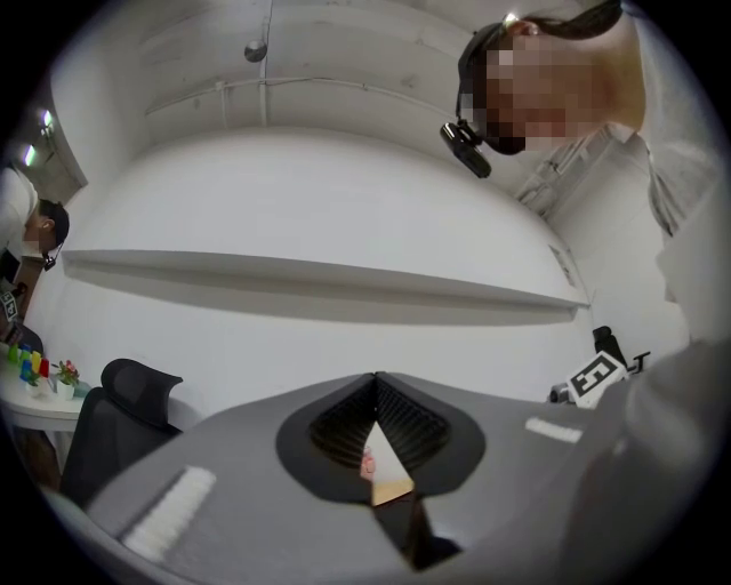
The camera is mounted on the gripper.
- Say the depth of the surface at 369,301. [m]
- It's roughly 0.706m from the lens.
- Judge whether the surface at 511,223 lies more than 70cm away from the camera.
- Yes
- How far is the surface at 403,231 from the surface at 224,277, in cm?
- It comes to 78.9cm.
